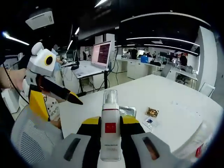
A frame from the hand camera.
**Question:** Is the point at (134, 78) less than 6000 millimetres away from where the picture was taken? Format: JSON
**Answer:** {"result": true}

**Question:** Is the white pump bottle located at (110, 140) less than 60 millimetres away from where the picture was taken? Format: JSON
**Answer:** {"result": false}

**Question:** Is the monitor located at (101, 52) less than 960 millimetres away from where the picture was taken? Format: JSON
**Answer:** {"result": true}

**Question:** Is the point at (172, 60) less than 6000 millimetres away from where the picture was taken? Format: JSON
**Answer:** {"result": true}

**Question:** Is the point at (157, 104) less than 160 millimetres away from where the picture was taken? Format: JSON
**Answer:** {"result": false}

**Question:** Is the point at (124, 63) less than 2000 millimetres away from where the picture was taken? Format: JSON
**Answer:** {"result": false}

